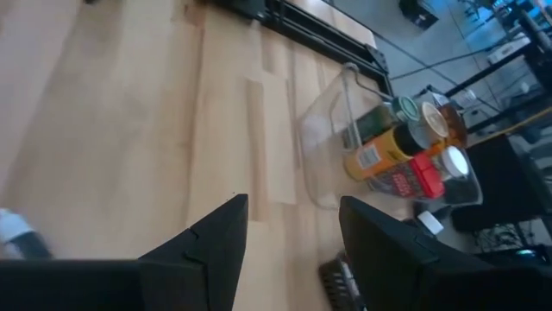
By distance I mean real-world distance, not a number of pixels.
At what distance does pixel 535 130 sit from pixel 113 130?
305.2cm

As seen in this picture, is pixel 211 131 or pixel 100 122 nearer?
pixel 100 122

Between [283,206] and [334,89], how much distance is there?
0.525 ft

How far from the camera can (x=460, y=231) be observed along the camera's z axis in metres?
2.214

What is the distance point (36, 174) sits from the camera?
22.3 centimetres

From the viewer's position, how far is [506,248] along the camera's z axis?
78.17 inches

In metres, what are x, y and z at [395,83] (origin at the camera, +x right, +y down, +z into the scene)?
(1.173, -0.711, 2.690)

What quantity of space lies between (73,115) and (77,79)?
0.040 meters

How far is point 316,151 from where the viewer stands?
0.412 m

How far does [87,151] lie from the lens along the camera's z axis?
0.818 ft

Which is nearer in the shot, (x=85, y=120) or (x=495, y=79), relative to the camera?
(x=85, y=120)

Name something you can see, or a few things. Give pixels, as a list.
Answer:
- clear bin (346, 148)

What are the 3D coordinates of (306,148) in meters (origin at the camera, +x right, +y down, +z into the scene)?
(0.047, -0.013, 0.403)

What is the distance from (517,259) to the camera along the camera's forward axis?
1.855 meters

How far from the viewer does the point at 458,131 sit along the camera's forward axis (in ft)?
1.405

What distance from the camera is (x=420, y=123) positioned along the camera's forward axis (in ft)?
1.242

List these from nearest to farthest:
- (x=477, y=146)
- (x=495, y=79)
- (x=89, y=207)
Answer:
(x=89, y=207), (x=477, y=146), (x=495, y=79)

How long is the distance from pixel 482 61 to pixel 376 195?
5.311 m
